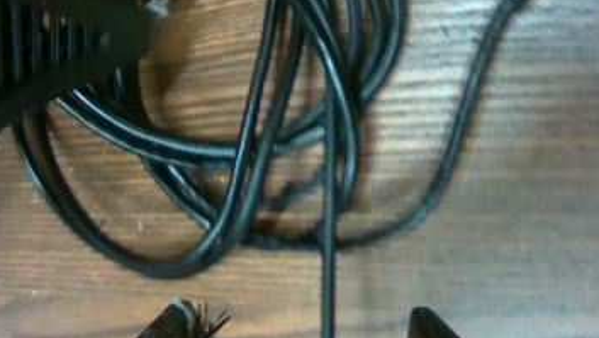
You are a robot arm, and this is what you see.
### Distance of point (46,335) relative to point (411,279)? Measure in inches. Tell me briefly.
Just about 6.5 in.

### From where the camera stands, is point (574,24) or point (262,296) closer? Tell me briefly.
Point (574,24) is in front.

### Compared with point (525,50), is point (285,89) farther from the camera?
Yes

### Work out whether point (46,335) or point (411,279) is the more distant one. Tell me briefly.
Point (46,335) lies farther out.

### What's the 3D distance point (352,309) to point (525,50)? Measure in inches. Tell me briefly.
I get 3.9 in.

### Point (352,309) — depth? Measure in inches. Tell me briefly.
Roughly 7.4 in from the viewpoint.

